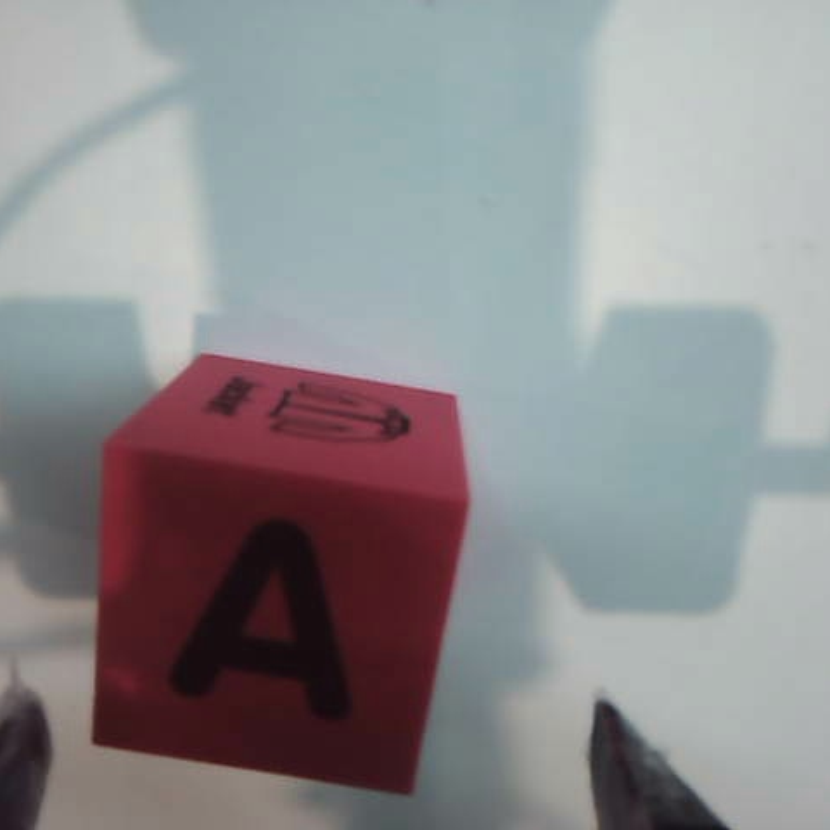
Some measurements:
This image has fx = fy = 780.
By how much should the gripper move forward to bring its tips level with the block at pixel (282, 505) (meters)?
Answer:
about 0.024 m
